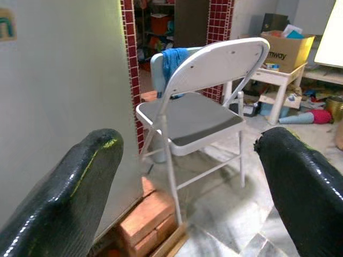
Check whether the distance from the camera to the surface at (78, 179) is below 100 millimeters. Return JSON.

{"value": true}

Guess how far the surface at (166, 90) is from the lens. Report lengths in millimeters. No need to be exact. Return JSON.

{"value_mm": 638}

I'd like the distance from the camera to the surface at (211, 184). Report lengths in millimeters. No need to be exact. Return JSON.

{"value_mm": 1127}

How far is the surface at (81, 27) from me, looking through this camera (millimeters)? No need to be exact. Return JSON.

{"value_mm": 421}

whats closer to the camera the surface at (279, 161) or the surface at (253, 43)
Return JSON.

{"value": "surface at (279, 161)"}

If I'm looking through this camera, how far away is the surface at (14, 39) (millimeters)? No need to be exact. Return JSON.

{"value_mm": 337}

